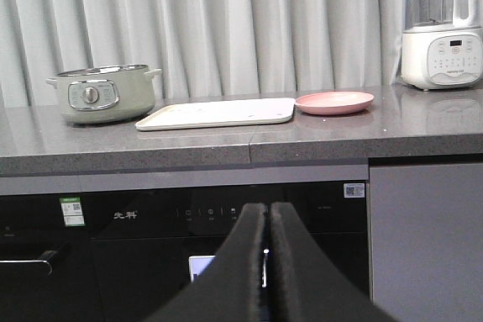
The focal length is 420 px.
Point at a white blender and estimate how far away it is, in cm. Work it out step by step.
Position in the image: (441, 25)
Opposite edges: (404, 21), (480, 21)
Size in pixels = 480 − 404 = 76 px
Real size ≈ 21.7 cm
Depth = focal length × real size / size in pixels = 420 × 21.7 / 76 = 119.9 cm
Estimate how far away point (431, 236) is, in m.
0.836
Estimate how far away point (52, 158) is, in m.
0.862
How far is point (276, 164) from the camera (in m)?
0.829
